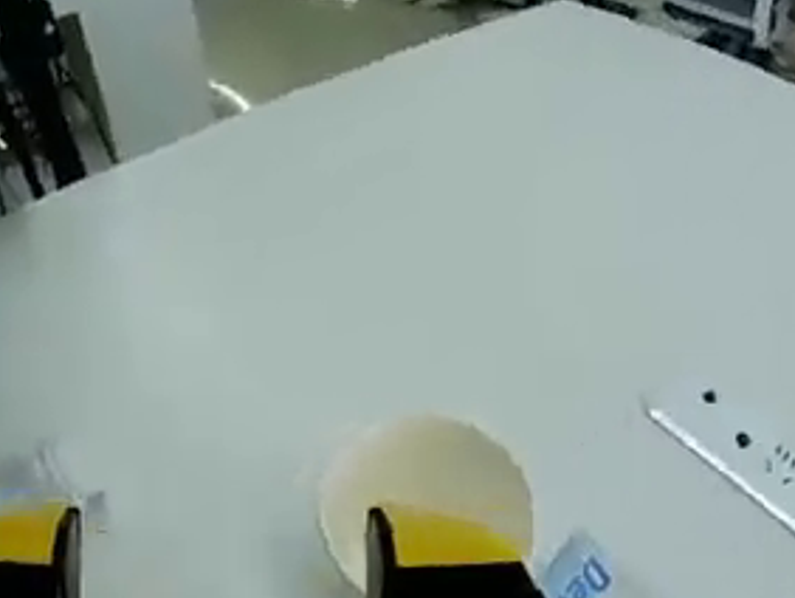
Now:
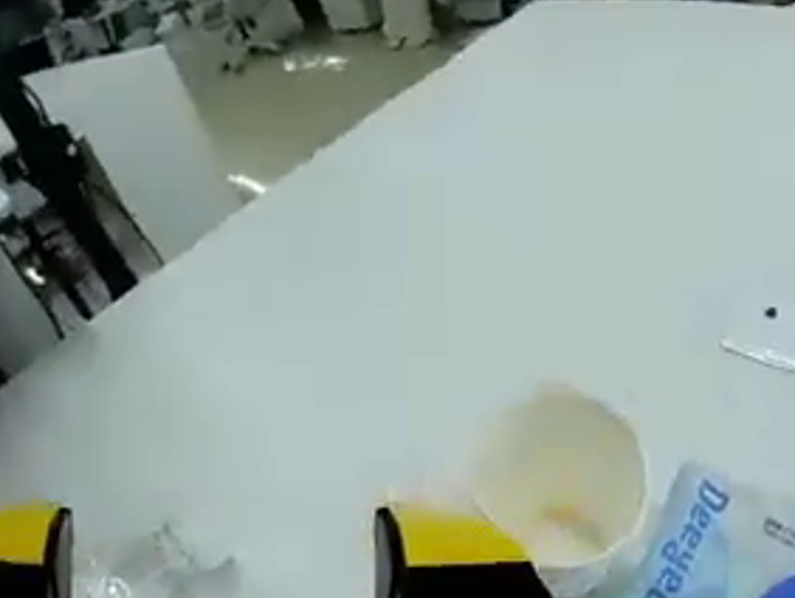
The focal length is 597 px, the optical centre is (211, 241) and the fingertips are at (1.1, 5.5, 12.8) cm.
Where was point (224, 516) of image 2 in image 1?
[103, 452]
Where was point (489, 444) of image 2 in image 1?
[372, 458]
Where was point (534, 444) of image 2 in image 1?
[421, 470]
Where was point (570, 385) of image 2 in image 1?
[470, 421]
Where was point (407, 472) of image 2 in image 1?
[297, 458]
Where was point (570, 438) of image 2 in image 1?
[461, 475]
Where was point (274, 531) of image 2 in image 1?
[152, 482]
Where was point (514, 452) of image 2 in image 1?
[399, 484]
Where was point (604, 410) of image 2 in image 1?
[503, 456]
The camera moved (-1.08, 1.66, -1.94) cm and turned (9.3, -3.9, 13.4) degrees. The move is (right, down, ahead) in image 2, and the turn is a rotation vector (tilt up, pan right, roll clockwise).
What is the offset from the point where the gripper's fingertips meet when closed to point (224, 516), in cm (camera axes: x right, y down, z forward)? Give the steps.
In image 1: (103, 452)
Lens distortion: too large to triangulate
Depth by eye ≈ 29.7 cm
Right of the camera ≈ 0.7 cm
Down from the camera ≈ 14.8 cm
From the fingertips = (right, down, depth) - fingertips = (0.7, 14.8, 29.7) - (1.1, 5.5, 12.8) = (-0.4, 9.3, 16.9) cm
Would the fingertips close on that exact spot? no
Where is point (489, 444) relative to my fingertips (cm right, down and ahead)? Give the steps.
In image 1: (372, 458)
Lens distortion: too large to triangulate
Depth by eye ≈ 18.2 cm
Right of the camera ≈ 9.6 cm
Down from the camera ≈ 7.0 cm
From the fingertips = (right, down, depth) - fingertips = (9.6, 7.0, 18.2) - (1.1, 5.5, 12.8) = (8.5, 1.5, 5.4) cm
Would the fingertips close on that exact spot? no
